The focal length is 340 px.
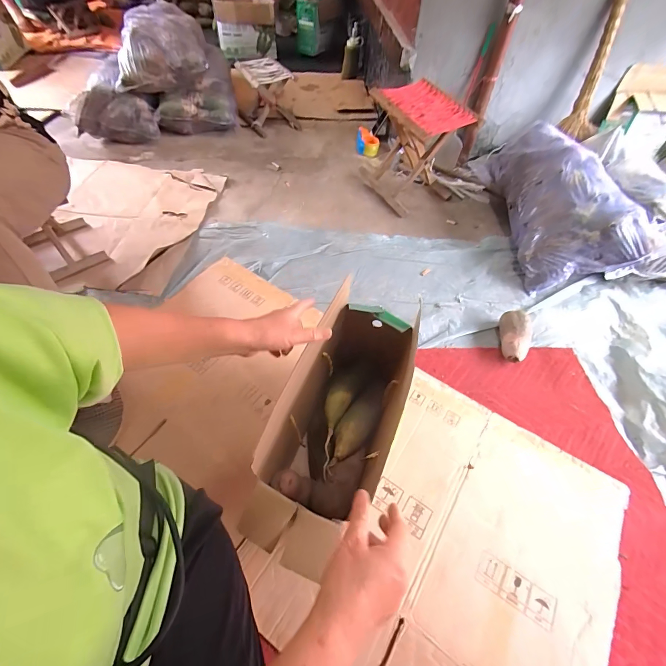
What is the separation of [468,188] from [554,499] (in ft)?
4.005

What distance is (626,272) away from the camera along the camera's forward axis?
1.085 meters

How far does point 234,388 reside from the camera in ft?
2.780

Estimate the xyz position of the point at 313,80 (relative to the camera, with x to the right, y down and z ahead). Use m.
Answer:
(-0.130, -1.685, 2.262)

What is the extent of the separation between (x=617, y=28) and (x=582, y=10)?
164 millimetres

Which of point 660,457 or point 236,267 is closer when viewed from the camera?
point 660,457

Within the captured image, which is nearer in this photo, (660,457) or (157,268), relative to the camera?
(660,457)

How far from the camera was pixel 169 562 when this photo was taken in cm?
32.8

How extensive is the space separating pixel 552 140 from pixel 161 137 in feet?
5.443

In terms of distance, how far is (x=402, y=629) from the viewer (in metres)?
0.589

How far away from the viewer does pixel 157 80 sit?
1.473 m

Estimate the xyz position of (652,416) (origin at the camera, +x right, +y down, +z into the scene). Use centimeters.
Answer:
(79.1, 20.7, 83.7)

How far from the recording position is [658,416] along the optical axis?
2.731 ft

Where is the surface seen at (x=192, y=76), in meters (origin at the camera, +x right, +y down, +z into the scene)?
(-0.617, -1.127, 1.486)

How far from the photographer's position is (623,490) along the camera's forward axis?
736mm

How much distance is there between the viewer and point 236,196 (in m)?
1.360

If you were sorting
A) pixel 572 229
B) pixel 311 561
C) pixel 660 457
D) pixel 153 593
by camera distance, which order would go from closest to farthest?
pixel 153 593
pixel 311 561
pixel 660 457
pixel 572 229

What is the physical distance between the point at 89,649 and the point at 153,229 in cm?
127.6

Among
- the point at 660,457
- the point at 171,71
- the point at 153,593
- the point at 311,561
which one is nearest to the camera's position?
the point at 153,593

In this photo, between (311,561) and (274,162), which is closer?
(311,561)

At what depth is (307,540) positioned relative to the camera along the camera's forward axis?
0.449 m

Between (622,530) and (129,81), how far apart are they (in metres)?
2.217

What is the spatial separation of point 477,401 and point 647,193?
0.980 metres
